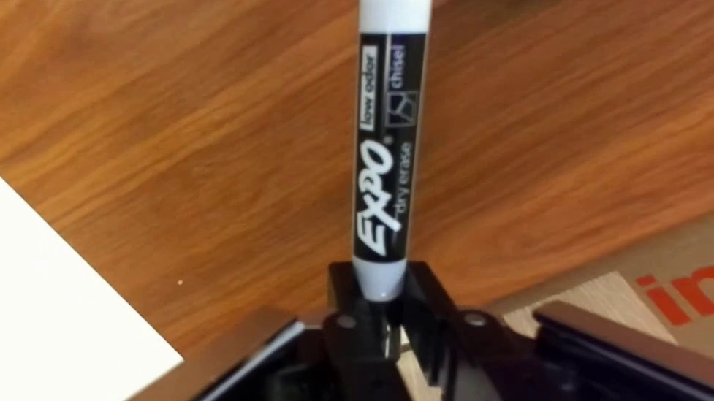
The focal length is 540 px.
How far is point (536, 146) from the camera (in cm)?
23.6
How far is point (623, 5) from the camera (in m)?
0.20
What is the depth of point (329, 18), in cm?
21.1
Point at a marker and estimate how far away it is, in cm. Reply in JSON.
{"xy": [395, 4], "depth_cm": 12.1}
